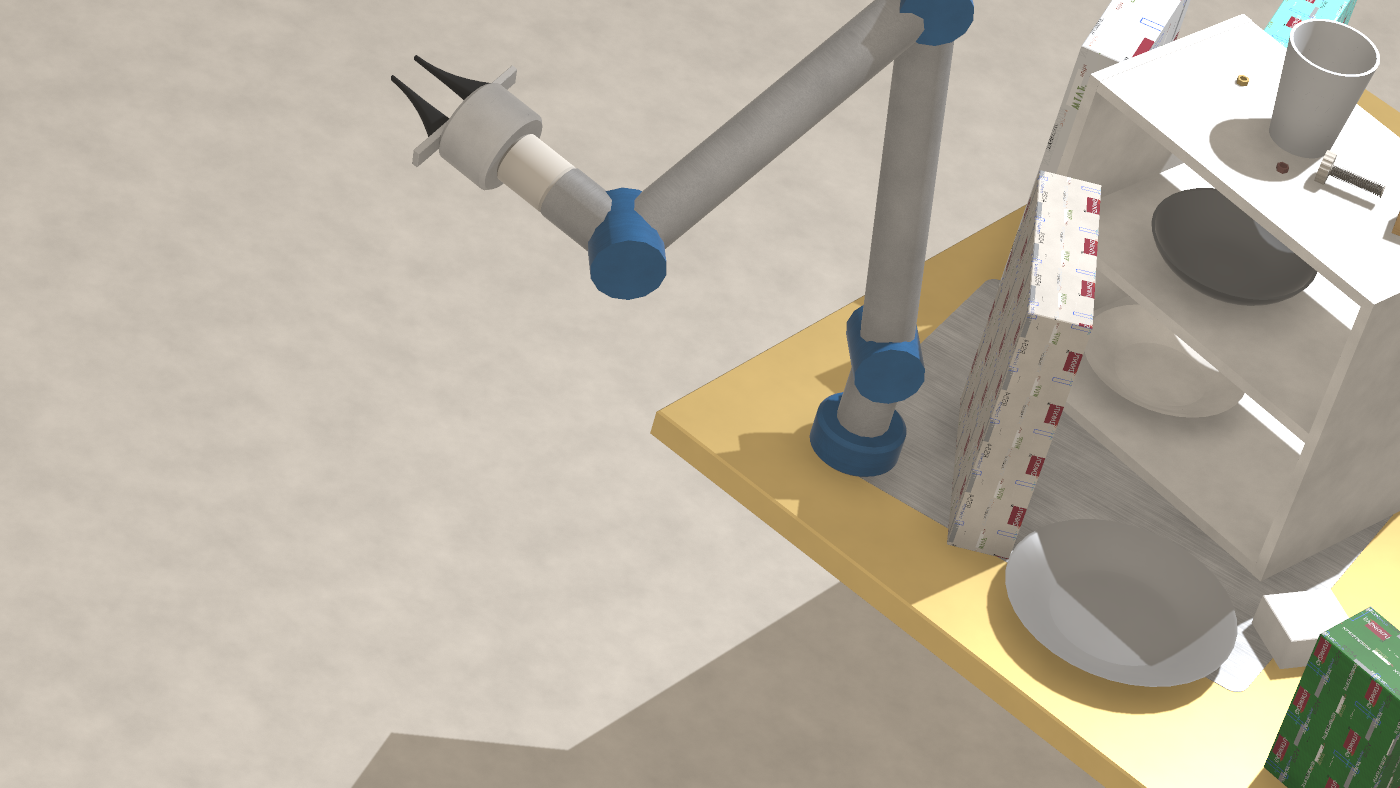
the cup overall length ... 0.12 m.
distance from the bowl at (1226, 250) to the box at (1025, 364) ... 0.34 m.
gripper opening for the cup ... 0.07 m.
